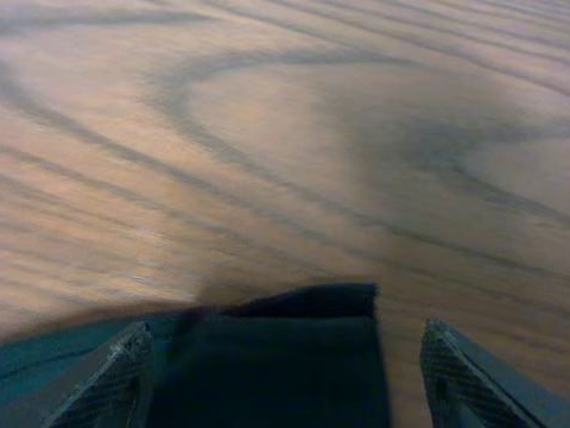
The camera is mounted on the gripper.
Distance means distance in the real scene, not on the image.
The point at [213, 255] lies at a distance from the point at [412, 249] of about 67 millimeters.
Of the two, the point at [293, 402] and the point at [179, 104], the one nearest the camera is the point at [293, 402].
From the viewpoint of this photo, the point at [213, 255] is 128 millimeters away.
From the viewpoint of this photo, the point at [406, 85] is 158 millimeters away.
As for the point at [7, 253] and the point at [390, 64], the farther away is the point at [390, 64].
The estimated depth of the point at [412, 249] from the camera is 132 millimeters.
